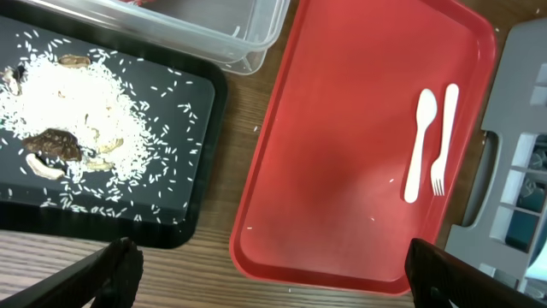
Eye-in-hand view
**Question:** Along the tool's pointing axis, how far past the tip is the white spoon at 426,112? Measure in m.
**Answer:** 0.29 metres

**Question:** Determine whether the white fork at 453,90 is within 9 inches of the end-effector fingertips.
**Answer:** Nope

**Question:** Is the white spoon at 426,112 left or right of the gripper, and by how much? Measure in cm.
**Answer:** Right 21 centimetres

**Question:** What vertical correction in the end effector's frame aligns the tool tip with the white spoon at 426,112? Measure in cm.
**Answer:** Down 4 centimetres

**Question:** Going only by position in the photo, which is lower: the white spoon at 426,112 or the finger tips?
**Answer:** The finger tips

